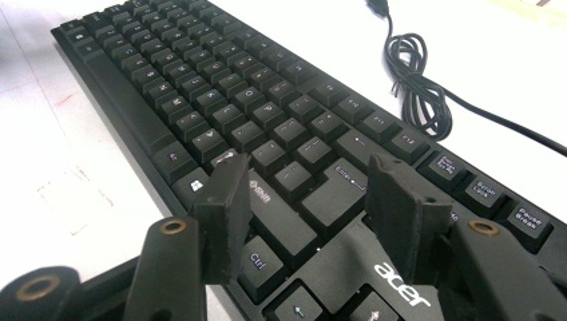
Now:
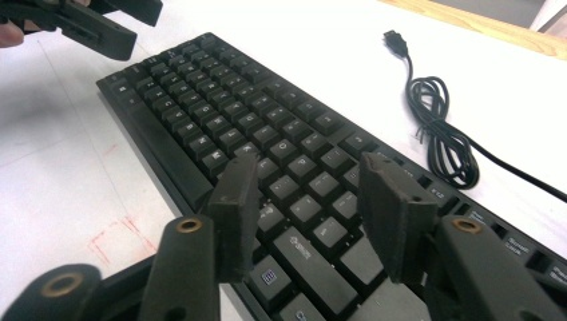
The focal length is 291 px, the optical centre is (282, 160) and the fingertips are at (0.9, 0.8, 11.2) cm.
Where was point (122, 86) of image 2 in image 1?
[79, 34]
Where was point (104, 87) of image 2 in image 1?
[60, 35]
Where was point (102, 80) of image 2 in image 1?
[57, 28]
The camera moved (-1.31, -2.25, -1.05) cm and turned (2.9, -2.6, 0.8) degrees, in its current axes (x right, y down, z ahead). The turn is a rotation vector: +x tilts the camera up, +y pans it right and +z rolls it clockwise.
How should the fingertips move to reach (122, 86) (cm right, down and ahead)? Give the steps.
Same point in image 1: (79, 34)
Lens distortion: small
Corrected for the turn = (79, 34) rotated by (-2.9, 2.6, -0.8) degrees = (100, 57)
Shift in y = 57 - 86 = -29 px
Pixels from centre = 57 - 160 = -103 px
Depth = (focal length * move down - pixels from centre * move ahead) / shift = (291 * (-2.25) - (-103) * (-1.05)) / (-29) = (-654.75 - 108.15) / (-29) = -762.9 / (-29) = 26.3 cm
Right of the camera ≈ -14.6 cm
Down from the camera ≈ -6.8 cm
Offset = (right, down, depth) - fingertips = (-14.6, -6.8, 26.3) - (0.9, 0.8, 11.2) = (-15.5, -7.6, 15.1) cm
Between the fingers? no
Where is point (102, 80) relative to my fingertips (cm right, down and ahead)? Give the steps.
Same point in image 1: (57, 28)
Lens distortion: small
Corrected for the turn = (57, 28) rotated by (-2.9, 2.6, -0.8) degrees = (80, 52)
Shift in y = 52 - 80 = -28 px
Pixels from centre = 52 - 160 = -108 px
Depth = (focal length * move down - pixels from centre * move ahead) / shift = (291 * (-2.25) - (-108) * (-1.05)) / (-28) = (-654.75 - 113.4) / (-28) = -768.15 / (-28) = 27.4 cm
Right of the camera ≈ -17.1 cm
Down from the camera ≈ -7.6 cm
Offset = (right, down, depth) - fingertips = (-17.1, -7.6, 27.4) - (0.9, 0.8, 11.2) = (-18.0, -8.4, 16.2) cm
Between the fingers? no
